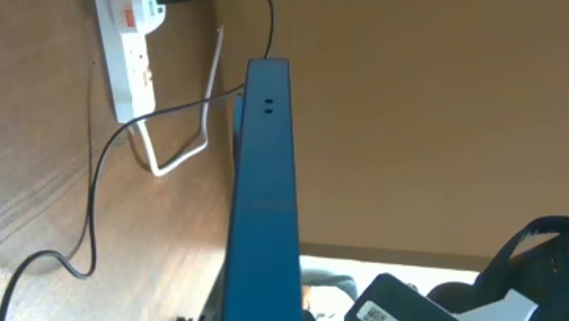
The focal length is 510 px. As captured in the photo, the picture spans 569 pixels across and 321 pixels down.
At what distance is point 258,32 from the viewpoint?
91.6cm

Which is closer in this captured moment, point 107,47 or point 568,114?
point 107,47

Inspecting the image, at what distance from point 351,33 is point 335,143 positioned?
20.7 centimetres

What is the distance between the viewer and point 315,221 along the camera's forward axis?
104.6 centimetres

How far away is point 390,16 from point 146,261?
1.796ft

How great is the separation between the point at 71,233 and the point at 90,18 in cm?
21.8

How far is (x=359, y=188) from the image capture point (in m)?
0.993

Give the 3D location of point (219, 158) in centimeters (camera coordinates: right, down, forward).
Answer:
(-12.2, -0.4, 95.1)

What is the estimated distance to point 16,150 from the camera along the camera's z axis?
1.348 ft

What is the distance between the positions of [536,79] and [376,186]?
1.091 ft

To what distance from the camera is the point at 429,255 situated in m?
1.013

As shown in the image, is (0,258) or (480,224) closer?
(0,258)

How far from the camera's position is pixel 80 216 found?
1.657 ft

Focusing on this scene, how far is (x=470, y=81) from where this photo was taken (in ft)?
2.834

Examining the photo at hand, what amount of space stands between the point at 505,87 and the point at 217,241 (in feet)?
1.868

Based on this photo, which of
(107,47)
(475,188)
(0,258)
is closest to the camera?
(0,258)

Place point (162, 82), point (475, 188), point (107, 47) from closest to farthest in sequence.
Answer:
point (107, 47), point (162, 82), point (475, 188)

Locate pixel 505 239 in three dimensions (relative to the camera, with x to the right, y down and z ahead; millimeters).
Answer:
(415, 149, 968)

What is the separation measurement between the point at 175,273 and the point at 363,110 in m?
0.435

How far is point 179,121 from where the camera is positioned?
0.762 metres

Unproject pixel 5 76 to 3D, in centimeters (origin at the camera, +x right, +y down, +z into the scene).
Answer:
(-22.1, -6.7, 39.7)

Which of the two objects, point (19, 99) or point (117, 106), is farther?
point (117, 106)

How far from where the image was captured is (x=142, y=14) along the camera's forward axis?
512 millimetres
